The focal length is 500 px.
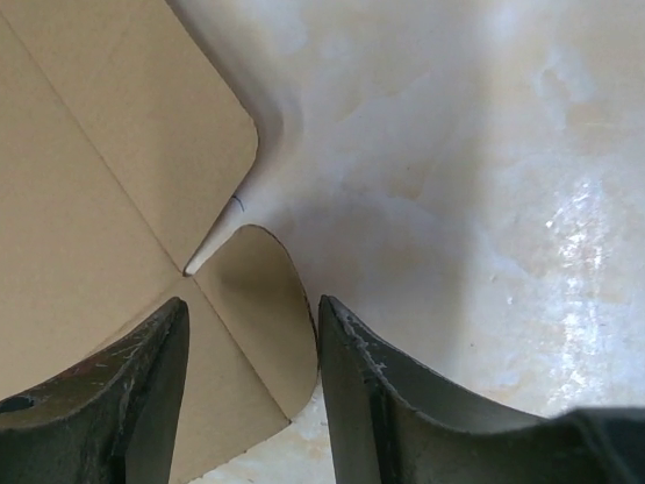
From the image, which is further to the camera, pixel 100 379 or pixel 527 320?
pixel 527 320

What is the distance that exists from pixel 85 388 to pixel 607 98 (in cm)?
13.4

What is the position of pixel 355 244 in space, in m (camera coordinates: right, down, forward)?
(0.009, 0.001, 0.153)

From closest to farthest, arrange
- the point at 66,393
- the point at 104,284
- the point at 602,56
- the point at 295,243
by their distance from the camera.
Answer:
the point at 66,393 < the point at 602,56 < the point at 295,243 < the point at 104,284

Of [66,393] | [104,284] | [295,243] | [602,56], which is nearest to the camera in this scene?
[66,393]

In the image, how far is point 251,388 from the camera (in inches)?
6.70

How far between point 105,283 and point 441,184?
0.402 feet

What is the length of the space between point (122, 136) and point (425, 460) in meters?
0.151

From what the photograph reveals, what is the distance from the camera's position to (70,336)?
18.8 centimetres

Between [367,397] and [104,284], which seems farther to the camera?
[104,284]

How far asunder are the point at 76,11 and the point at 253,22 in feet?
0.221

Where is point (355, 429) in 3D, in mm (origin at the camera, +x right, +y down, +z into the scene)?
(6, 34, 92)

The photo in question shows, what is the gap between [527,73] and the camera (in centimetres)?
13.4

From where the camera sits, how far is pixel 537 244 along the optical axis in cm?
14.0

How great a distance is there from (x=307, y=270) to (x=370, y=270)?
0.77 inches

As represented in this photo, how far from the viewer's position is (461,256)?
14.6cm

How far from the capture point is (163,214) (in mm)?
168

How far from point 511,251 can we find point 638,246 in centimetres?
2.9

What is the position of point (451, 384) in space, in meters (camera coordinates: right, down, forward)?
(0.022, 0.025, 0.090)

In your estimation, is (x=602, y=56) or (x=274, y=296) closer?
(x=602, y=56)

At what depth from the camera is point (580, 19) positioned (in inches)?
5.08

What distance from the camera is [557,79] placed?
133 millimetres

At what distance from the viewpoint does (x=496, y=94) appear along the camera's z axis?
0.448 feet
